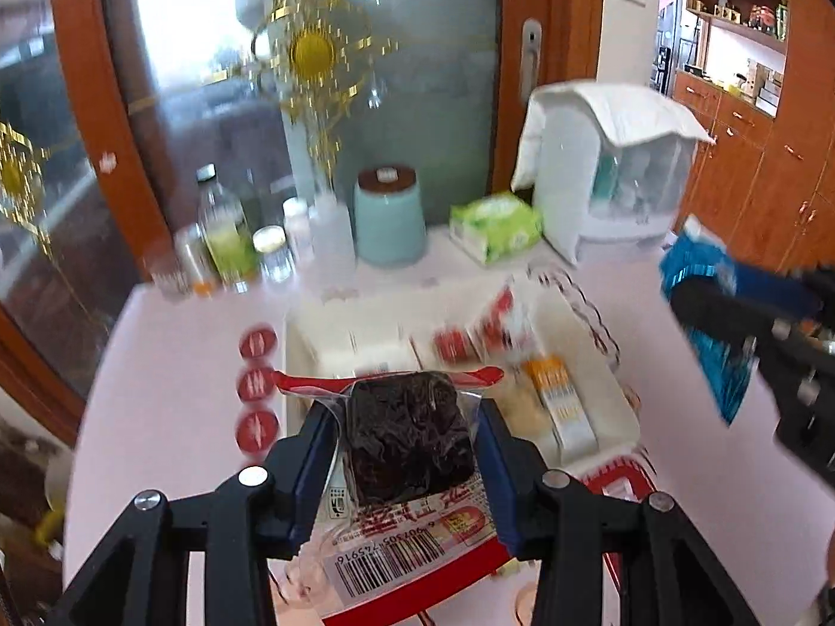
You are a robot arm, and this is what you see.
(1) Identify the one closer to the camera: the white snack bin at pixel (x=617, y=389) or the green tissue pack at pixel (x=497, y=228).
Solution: The white snack bin.
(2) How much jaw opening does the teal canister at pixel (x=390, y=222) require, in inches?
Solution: Approx. 4.2 inches.
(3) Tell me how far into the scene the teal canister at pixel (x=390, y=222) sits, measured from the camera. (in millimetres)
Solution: Approx. 529 millimetres.
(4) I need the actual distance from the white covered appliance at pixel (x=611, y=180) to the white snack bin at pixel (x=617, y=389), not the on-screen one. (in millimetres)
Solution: Approx. 362 millimetres.
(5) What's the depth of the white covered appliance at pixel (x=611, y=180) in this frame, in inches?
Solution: Approx. 19.2 inches.
